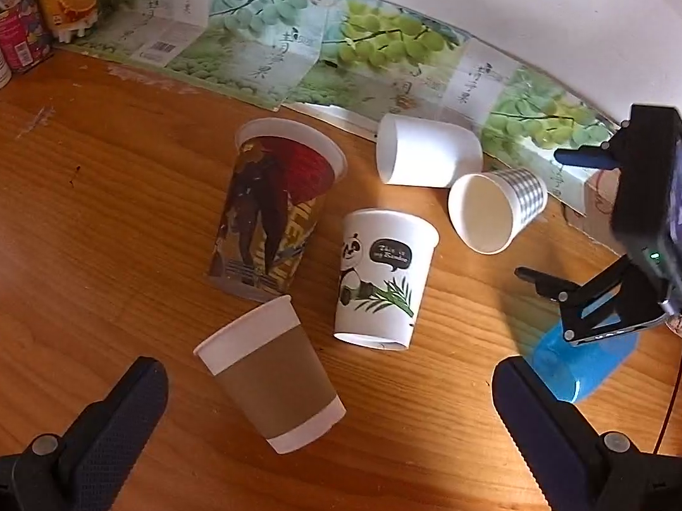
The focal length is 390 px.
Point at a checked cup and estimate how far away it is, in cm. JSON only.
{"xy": [496, 209], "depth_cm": 30.4}
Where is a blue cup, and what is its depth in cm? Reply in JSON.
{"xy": [582, 364], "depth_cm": 24.8}
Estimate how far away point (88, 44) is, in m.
0.394
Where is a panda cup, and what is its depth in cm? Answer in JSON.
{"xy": [383, 279], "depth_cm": 24.6}
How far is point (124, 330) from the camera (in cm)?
25.8
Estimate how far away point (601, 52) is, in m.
0.275
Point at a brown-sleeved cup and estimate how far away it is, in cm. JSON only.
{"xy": [271, 374], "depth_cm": 20.8}
